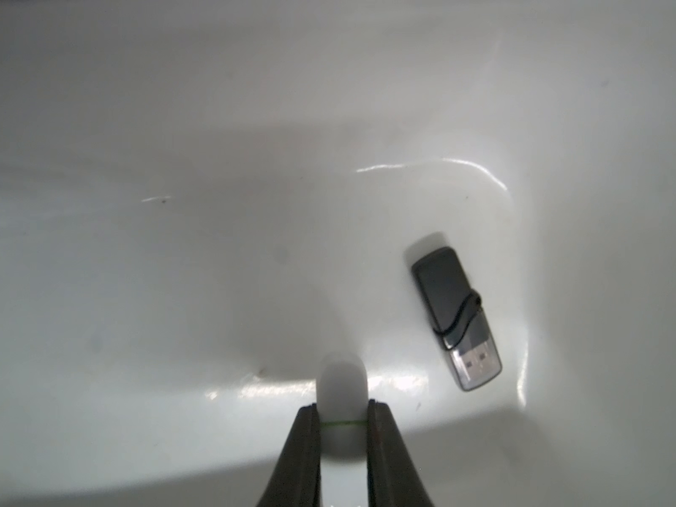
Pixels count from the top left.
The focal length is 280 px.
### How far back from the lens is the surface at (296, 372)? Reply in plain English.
Looking through the camera, the surface at (296, 372) is about 10.9 cm away.

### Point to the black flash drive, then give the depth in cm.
(453, 308), 10.8 cm

